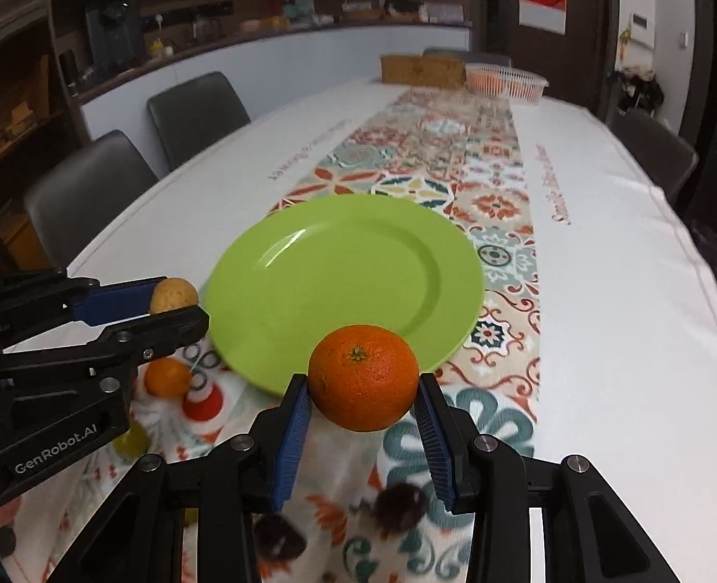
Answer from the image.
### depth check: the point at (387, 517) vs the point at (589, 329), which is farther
the point at (589, 329)

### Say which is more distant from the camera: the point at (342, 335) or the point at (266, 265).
the point at (266, 265)

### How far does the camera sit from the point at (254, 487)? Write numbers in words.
six centimetres

